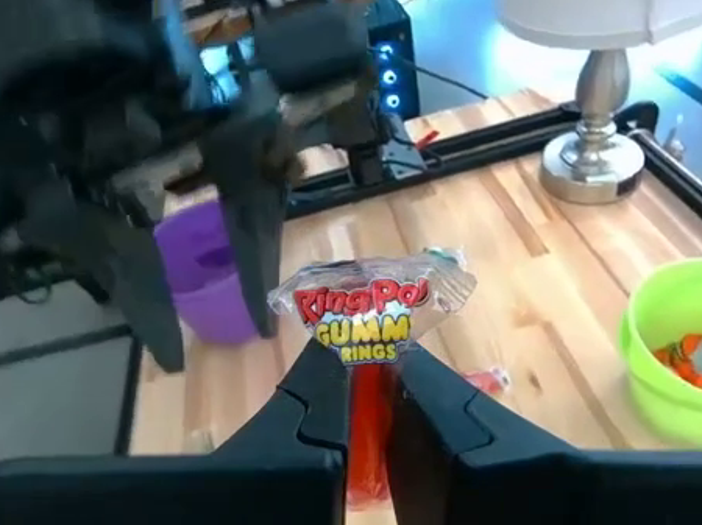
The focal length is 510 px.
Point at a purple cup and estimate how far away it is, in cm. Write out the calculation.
Position in the image: (192, 237)
Edge pixels: (184, 211), (222, 343)
Size in the image = √((222 − 184)² + (343 − 211)²) = 137 px
Physical size ≈ 17.6 cm
Depth = focal length × physical size ÷ size in the image = 510 × 17.6 ÷ 137 = 65.5 cm
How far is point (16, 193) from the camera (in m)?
0.20
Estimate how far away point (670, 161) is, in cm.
67.1
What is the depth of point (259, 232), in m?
0.19
